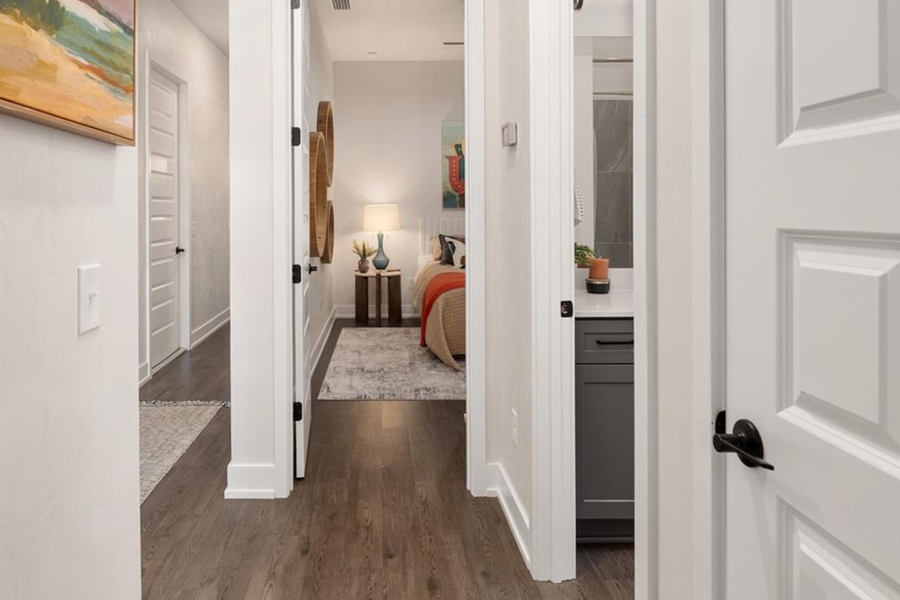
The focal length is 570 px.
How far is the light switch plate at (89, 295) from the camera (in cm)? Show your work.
Opposite edges: (89, 265), (89, 332)
Actual span: about 11.9 cm
Apparent span = 332 - 265 = 67 px
Depth = focal length * actual span / apparent span = 570 * 11.9 / 67 = 101.2 cm
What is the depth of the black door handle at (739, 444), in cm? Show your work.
Opposite edges: (712, 438), (774, 467)
Actual span: about 9.1 cm
Apparent span = sqrt((774 - 712)^2 + (467 - 438)^2) = 68 px
Depth = focal length * actual span / apparent span = 570 * 9.1 / 68 = 76.3 cm
